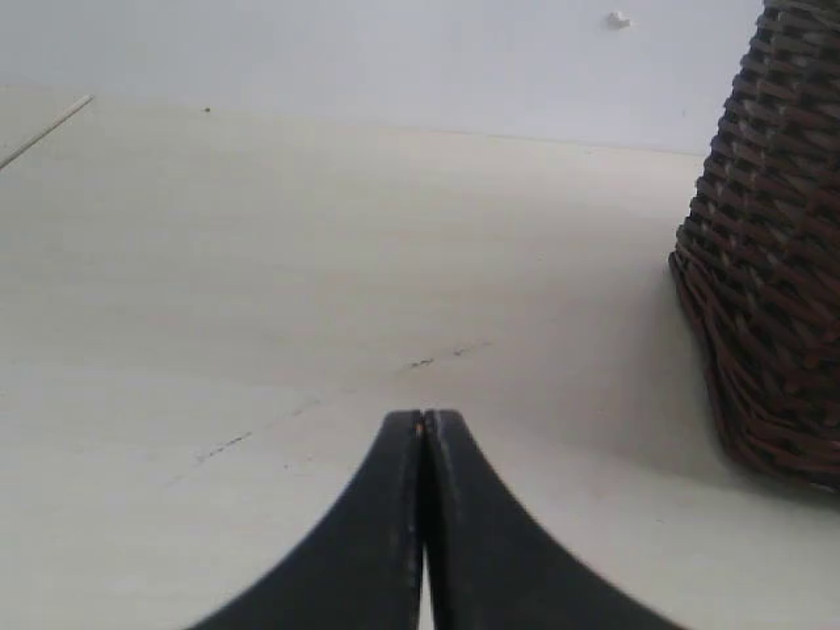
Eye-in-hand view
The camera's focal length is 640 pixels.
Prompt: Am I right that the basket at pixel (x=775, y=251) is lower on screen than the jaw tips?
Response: No.

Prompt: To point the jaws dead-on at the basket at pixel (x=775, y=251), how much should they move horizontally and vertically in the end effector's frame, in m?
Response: It's 0.184 metres right and 0.030 metres down.

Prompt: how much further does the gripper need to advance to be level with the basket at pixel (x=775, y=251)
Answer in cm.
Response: About 22.4 centimetres, forward only.

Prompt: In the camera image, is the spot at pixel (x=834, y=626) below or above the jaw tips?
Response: In the camera image, the spot at pixel (x=834, y=626) is below the jaw tips.

